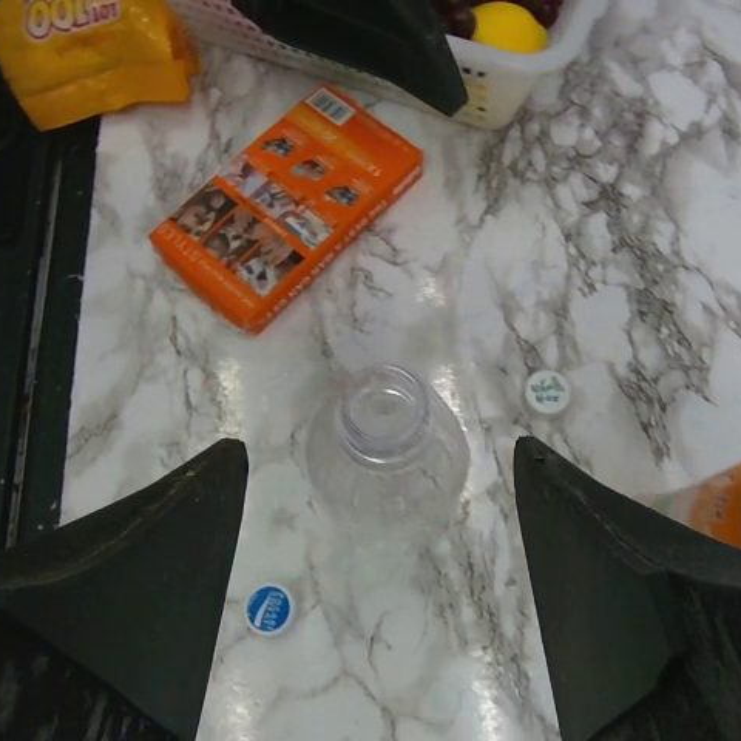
Between the orange packet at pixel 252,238 and the blue bottle cap at pixel 269,605, the bigger one in real life is the orange packet.
Given the location of the orange packet at pixel 252,238, the move that brings the blue bottle cap at pixel 269,605 there in camera terms is 26mm left, 222mm up and 65mm forward.
